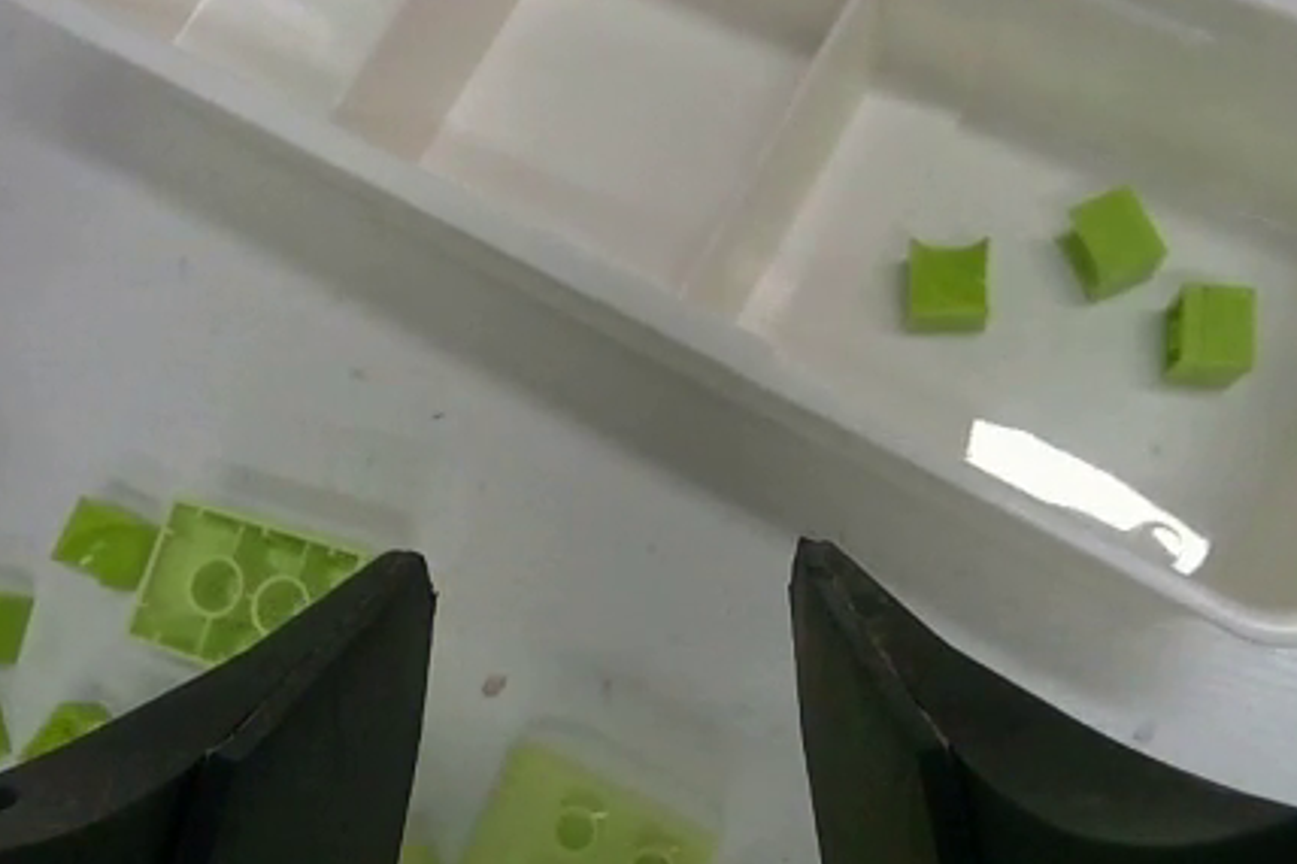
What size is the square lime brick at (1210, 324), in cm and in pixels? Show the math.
Actual size ≈ 2.0 cm
Edge pixels: (1210, 283), (1210, 386)
Apparent size = 386 - 283 = 103 px
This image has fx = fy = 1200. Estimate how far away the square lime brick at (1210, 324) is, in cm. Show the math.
Distance = focal length * actual size / apparent size = 1200 * 2.0 / 103 = 23.3 cm
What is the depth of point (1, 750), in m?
0.269
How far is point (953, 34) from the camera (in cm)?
24.4
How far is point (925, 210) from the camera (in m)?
0.257
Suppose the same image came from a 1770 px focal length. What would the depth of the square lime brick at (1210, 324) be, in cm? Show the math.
Distance = focal length * actual size / apparent size = 1770 * 2.0 / 103 = 34.4 cm
